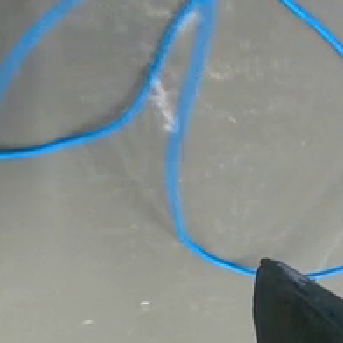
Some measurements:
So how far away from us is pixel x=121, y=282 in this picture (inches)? About 9.4 inches.
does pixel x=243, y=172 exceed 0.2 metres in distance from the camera yes
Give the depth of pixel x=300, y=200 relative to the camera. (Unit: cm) I'd estimate 25.3 centimetres.
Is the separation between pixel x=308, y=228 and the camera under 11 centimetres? no
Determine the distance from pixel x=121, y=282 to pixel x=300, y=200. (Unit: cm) The distance is about 7.0 centimetres.
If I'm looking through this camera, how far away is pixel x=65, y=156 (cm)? Approximately 21.6 centimetres.
